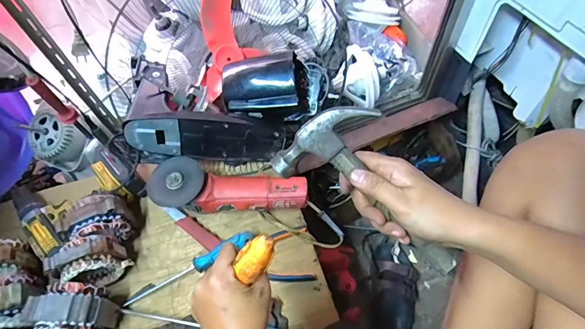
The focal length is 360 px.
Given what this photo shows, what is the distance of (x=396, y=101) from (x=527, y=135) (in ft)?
1.05

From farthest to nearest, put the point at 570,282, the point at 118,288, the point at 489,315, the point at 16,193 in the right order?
the point at 16,193 > the point at 118,288 > the point at 489,315 > the point at 570,282

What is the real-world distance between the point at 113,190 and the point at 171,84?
0.27 metres

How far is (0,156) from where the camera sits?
2.519 ft

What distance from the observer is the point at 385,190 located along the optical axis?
0.32 m

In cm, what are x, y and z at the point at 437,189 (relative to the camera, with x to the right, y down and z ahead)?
(12.9, 2.2, 32.3)

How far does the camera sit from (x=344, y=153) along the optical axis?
342 millimetres

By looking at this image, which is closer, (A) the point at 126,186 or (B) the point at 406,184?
(B) the point at 406,184

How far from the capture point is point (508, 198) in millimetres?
395

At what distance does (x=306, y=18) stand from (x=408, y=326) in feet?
2.59

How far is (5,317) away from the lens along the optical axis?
0.55 m

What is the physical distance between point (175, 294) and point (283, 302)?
189 millimetres

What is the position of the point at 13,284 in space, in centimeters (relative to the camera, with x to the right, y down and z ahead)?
(-43.3, 18.6, 56.7)

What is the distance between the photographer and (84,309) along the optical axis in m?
0.54

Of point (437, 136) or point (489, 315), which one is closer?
point (489, 315)

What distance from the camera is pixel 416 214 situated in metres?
0.31

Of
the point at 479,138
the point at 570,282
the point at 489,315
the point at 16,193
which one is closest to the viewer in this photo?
the point at 570,282

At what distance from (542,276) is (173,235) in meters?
0.58

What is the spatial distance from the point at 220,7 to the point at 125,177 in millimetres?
403

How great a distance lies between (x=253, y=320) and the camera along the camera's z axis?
36.0 cm

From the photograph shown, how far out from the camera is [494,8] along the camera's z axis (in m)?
0.71

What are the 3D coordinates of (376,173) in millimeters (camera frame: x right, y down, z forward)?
(79, 8, 342)

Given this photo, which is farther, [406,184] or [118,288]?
[118,288]
